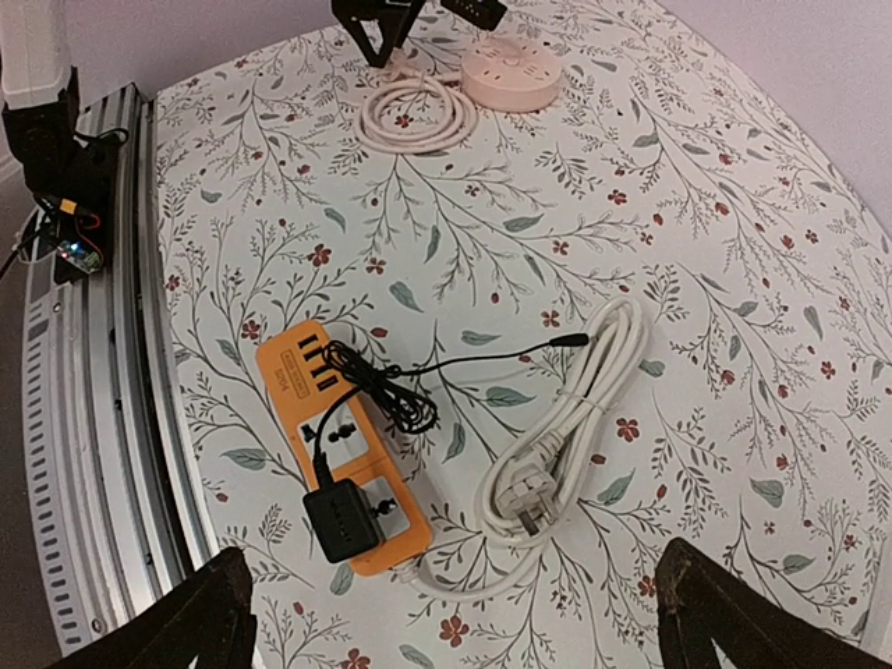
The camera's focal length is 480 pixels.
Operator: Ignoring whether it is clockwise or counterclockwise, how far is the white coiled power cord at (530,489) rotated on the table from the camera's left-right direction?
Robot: around 51°
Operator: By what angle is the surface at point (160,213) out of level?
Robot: around 0°
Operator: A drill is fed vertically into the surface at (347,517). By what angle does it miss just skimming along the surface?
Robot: around 84°
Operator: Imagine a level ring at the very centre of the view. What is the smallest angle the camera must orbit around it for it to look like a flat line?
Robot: around 66°
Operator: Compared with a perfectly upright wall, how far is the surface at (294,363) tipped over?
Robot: around 88°
